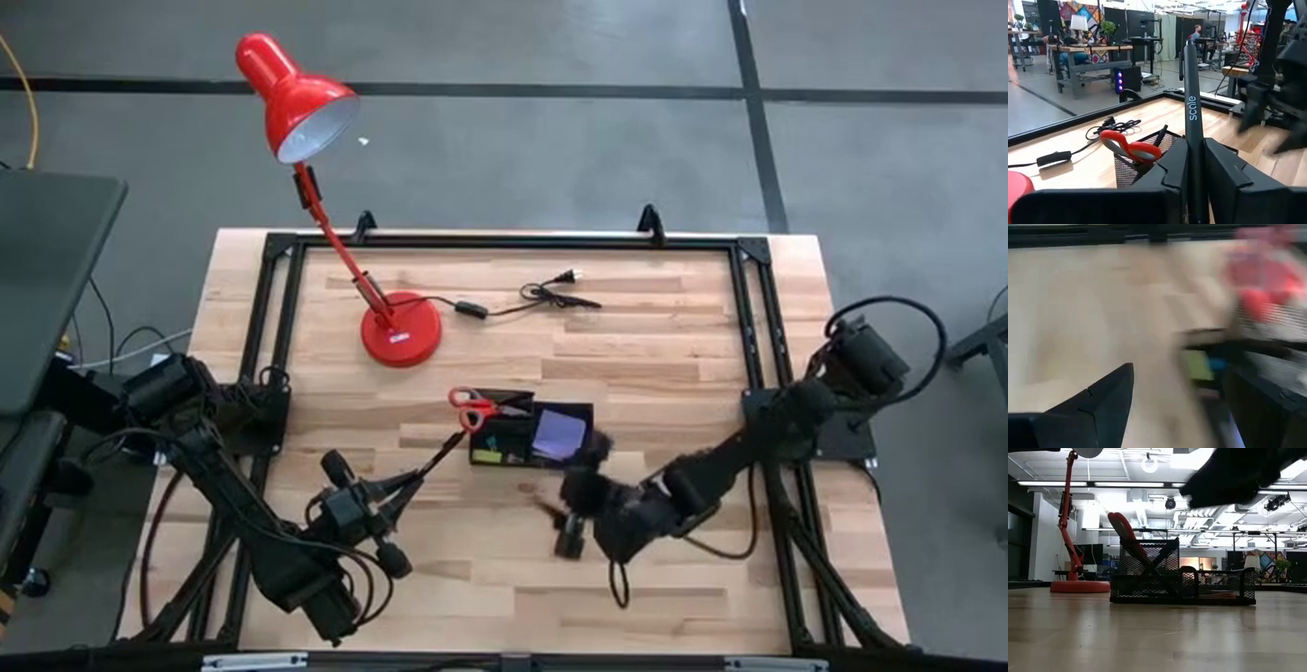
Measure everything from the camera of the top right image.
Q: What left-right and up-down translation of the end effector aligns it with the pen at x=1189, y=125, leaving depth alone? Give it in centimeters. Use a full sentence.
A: Getting the TCP in line with the pen at x=1189, y=125 takes 0.5 centimetres left and 1.3 centimetres up.
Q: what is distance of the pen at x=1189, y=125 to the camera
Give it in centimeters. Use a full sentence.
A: The pen at x=1189, y=125 sits 10.9 centimetres from the camera.
